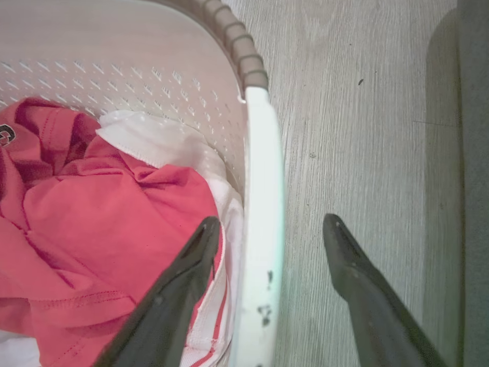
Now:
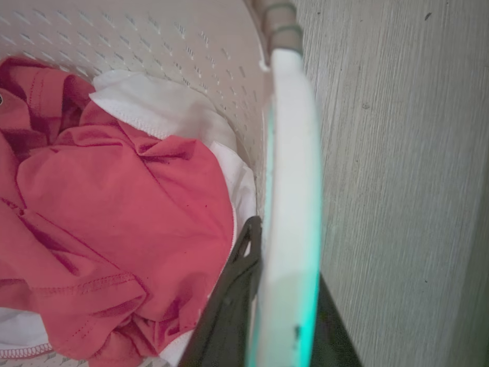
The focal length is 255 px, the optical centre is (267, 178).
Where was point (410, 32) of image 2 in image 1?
[347, 94]
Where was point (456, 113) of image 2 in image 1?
[393, 160]
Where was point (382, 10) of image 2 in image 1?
[322, 77]
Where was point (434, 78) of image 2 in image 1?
[370, 131]
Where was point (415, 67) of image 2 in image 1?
[353, 122]
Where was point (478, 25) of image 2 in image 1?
[403, 87]
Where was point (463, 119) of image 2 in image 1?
[399, 165]
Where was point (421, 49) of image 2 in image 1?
[357, 107]
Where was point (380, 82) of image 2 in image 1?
[324, 135]
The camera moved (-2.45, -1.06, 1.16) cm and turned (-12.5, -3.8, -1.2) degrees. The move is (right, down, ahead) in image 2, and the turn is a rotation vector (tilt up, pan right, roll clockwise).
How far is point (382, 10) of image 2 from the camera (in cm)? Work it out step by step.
Match in image 1: (322, 77)
Lens distortion: small
Without the rotation = (322, 77) rotated by (12.5, 3.8, 1.2) degrees = (351, 4)
Disparity in x = 351 - 382 = -31 px
Pixels from centre = 351 - 267 = 84 px
Depth = (focal length · move right - pixels from centre · move ahead) / disparity = (255 · (-2.45) - 84 · 1.16) / (-31) = (-624.75 - 97.44) / (-31) = -722.19 / (-31) = 23.3 cm
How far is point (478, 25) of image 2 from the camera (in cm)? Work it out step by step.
Match in image 1: (403, 87)
Lens distortion: too large to triangulate
Depth ≈ 21.4 cm
